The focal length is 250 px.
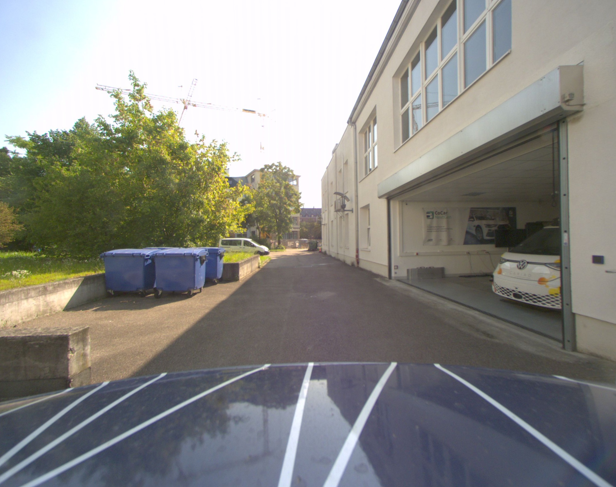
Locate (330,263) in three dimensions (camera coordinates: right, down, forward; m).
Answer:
(1.62, 1.44, 17.53)

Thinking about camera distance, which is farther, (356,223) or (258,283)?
(356,223)

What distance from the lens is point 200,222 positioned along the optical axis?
38.2 ft

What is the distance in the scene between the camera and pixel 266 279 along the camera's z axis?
35.1 ft

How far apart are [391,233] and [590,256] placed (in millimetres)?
6520

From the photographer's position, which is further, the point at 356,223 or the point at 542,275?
the point at 356,223

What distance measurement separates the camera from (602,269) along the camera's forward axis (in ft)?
9.43

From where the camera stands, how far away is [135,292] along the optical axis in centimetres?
674

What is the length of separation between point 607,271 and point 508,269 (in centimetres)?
279

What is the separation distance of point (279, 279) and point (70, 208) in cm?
856

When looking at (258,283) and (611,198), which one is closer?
(611,198)

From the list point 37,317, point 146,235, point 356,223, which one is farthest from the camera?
point 356,223

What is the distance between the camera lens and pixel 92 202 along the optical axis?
378 inches

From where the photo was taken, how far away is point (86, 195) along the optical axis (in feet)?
31.6

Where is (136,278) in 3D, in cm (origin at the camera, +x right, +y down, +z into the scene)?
(-461, 93, 671)

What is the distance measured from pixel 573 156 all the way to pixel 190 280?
25.8ft

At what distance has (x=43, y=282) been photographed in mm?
6554

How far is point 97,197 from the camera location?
9.69 meters

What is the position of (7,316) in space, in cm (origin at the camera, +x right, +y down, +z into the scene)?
(-549, 134, 460)

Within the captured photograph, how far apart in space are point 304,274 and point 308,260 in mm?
8263

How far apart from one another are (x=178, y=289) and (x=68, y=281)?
115 inches

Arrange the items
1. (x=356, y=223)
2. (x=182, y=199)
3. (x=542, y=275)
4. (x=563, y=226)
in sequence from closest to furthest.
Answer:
(x=563, y=226) < (x=542, y=275) < (x=182, y=199) < (x=356, y=223)

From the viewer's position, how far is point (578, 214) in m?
3.10
